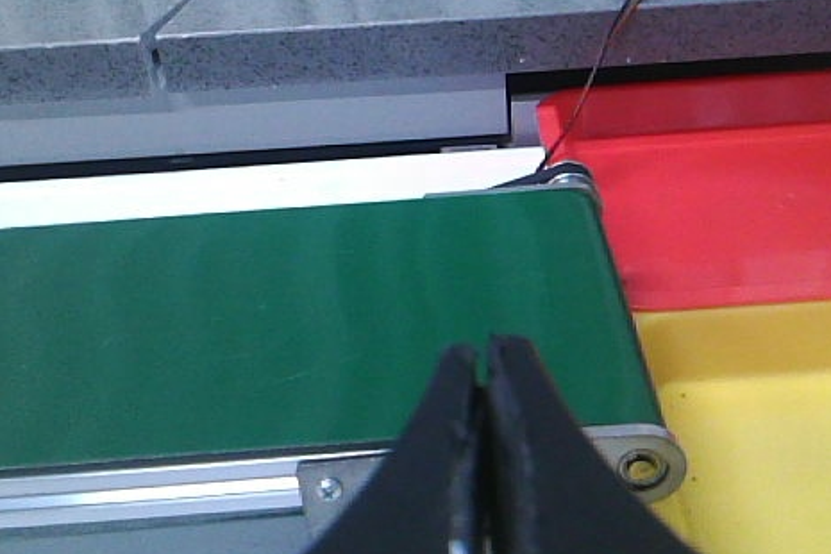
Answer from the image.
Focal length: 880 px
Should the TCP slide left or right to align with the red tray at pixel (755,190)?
right

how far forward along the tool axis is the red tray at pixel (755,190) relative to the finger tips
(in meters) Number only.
0.390

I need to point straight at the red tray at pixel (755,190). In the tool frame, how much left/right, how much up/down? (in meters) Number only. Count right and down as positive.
(0.159, 0.124)

